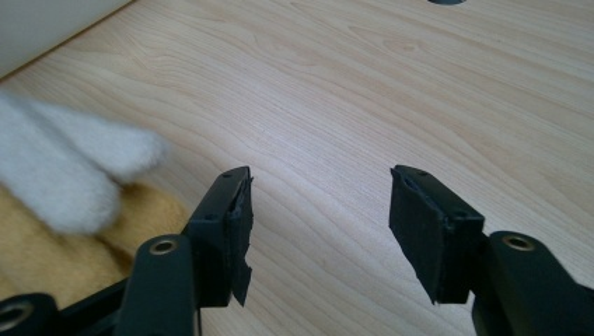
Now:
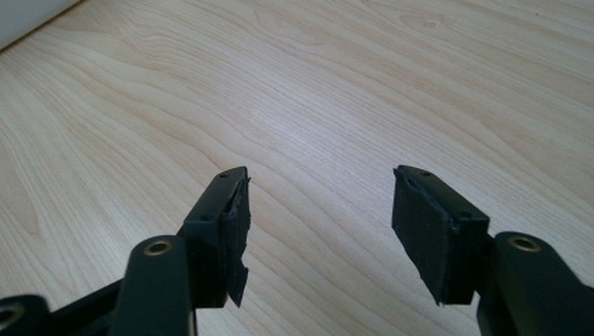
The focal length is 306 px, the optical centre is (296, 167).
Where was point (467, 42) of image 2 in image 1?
[441, 64]
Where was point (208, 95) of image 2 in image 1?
[212, 109]
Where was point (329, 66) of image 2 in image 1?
[322, 84]
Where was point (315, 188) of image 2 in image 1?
[311, 189]
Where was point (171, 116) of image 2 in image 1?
[179, 128]
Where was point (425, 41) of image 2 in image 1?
[405, 62]
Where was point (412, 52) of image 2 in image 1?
[394, 72]
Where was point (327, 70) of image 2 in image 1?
[319, 88]
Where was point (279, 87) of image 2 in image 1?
[277, 102]
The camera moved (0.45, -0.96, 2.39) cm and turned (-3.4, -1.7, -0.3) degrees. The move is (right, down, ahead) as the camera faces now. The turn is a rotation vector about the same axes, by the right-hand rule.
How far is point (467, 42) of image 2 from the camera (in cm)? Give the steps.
In image 1: (441, 64)
Lens distortion: small
Without the rotation = (441, 64) rotated by (3.4, 1.7, 0.3) degrees = (456, 42)
Parallax in x = 456 - 467 = -11 px
Pixels from centre = 456 - 296 = 160 px
Depth = (focal length × move right - pixels from centre × move ahead) / parallax = (306 × 0.45 - 160 × 2.39) / (-11) = (137.7 - 382.4) / (-11) = -244.7 / (-11) = 22.2 cm
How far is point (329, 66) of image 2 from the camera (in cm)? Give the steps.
In image 1: (322, 84)
Lens distortion: small
Without the rotation = (322, 84) rotated by (3.4, 1.7, 0.3) degrees = (332, 64)
Parallax in x = 332 - 329 = 3 px, too small to triangulate
Depth ≈ 22.9 cm
